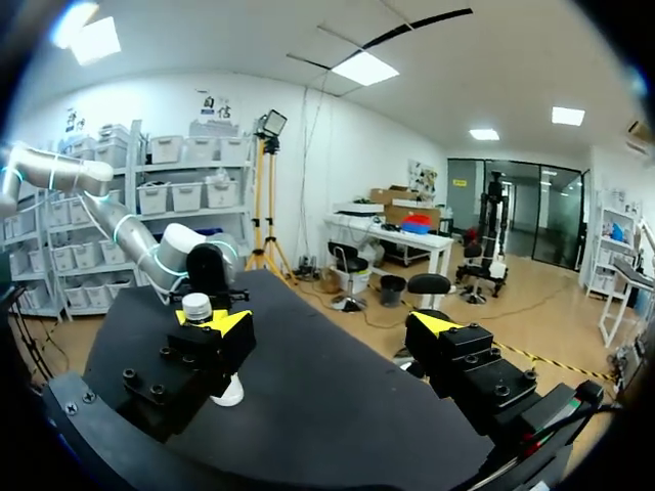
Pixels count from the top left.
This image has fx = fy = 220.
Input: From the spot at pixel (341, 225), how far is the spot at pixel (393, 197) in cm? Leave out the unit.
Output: 116
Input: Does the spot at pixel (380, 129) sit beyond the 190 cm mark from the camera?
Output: yes
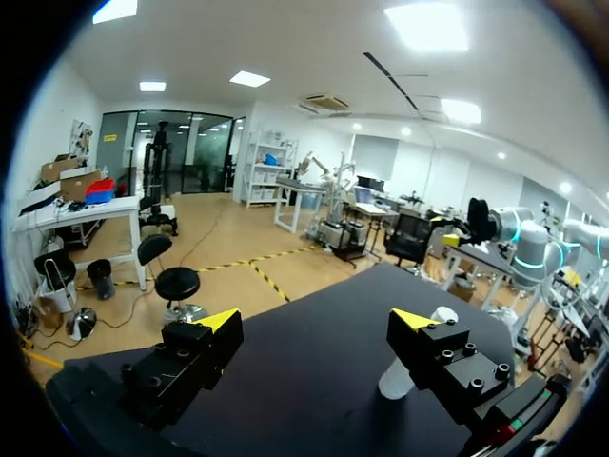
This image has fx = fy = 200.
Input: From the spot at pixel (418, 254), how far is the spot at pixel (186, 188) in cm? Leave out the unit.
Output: 491
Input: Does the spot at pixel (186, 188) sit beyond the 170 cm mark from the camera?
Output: yes
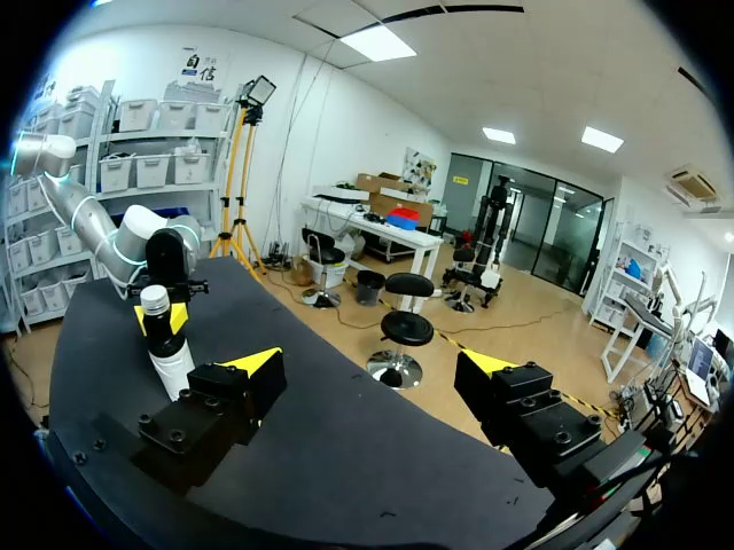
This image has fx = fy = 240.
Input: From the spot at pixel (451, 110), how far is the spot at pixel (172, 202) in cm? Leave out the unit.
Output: 373
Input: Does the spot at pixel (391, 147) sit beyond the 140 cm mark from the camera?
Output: yes
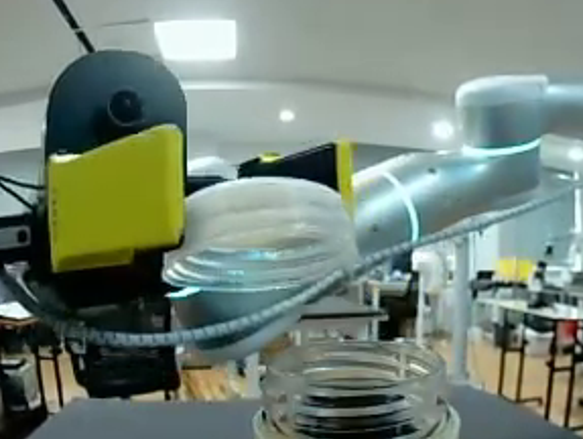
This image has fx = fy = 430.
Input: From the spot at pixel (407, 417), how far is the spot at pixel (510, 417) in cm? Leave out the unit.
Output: 54
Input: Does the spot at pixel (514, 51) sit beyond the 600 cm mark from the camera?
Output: no
